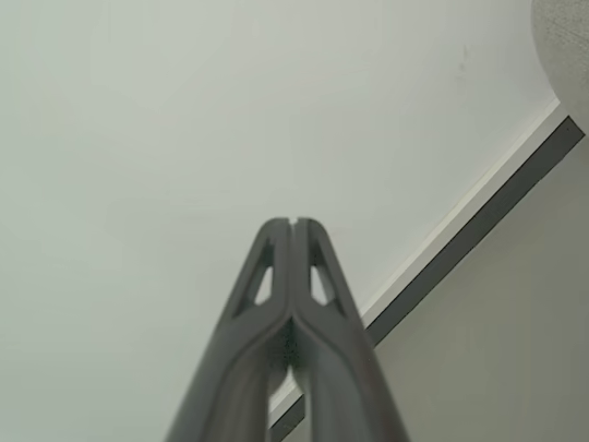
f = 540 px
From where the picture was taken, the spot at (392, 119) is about 67.8 centimeters away.
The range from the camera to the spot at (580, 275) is 63.1 centimeters.
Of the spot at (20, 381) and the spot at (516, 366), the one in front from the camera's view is the spot at (516, 366).
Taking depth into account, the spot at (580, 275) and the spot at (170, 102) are 53.4 centimeters apart.
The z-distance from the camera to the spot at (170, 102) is 64.4 centimeters.
